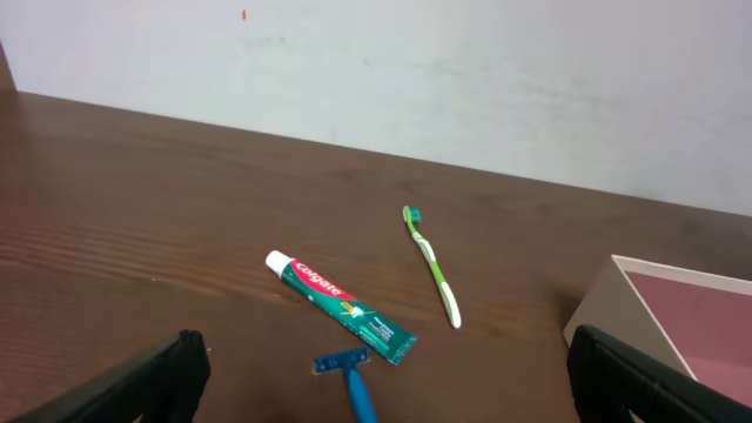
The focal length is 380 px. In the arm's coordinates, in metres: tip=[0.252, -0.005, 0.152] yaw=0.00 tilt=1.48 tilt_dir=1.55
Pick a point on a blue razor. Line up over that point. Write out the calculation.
Blue razor: pixel (343, 360)
Spot straight below the gripper: below the picture
Error right in the picture: about 0.005 m
Error up in the picture: about 0.118 m
Picture right, in the arm's axes = (cos(yaw), sin(yaw)) = (cos(0.00), sin(0.00)) = (1.000, 0.000)
Picture up, in the arm's axes = (-sin(yaw), cos(yaw)) = (0.000, 1.000)
Move = error right * picture right + error up * picture up = 0.005 * (1.000, 0.000) + 0.118 * (0.000, 1.000) = (0.005, 0.118) m
Target = tip + move = (0.252, -0.005) + (0.005, 0.118) = (0.257, 0.113) m
Distance to move = sqrt(0.005^2 + 0.118^2) = 0.118 m
Lined up before the move (within 0.02 m)? 0.118 >= 0.02, so no
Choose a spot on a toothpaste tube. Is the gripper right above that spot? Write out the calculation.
Toothpaste tube: pixel (390, 340)
Spot straight below the gripper: below the picture
Error right in the picture: about 0.039 m
Error up in the picture: about 0.134 m
Picture right, in the arm's axes = (cos(yaw), sin(yaw)) = (cos(0.00), sin(0.00)) = (1.000, 0.000)
Picture up, in the arm's axes = (-sin(yaw), cos(yaw)) = (0.000, 1.000)
Move = error right * picture right + error up * picture up = 0.039 * (1.000, 0.000) + 0.134 * (0.000, 1.000) = (0.039, 0.134) m
Target = tip + move = (0.252, -0.005) + (0.039, 0.134) = (0.291, 0.129) m
Distance to move = sqrt(0.039^2 + 0.134^2) = 0.140 m
Lined up (within 0.02 m)? 0.140 >= 0.02, so no
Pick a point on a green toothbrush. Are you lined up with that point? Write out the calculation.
Green toothbrush: pixel (411, 213)
Spot straight below the gripper: below the picture
Error right in the picture: about 0.068 m
Error up in the picture: about 0.321 m
Picture right, in the arm's axes = (cos(yaw), sin(yaw)) = (cos(0.00), sin(0.00)) = (1.000, 0.000)
Picture up, in the arm's axes = (-sin(yaw), cos(yaw)) = (0.000, 1.000)
Move = error right * picture right + error up * picture up = 0.068 * (1.000, 0.000) + 0.321 * (0.000, 1.000) = (0.068, 0.321) m
Target = tip + move = (0.252, -0.005) + (0.068, 0.321) = (0.320, 0.316) m
Distance to move = sqrt(0.068^2 + 0.321^2) = 0.328 m
Lined up (within 0.02 m)? 0.328 >= 0.02, so no
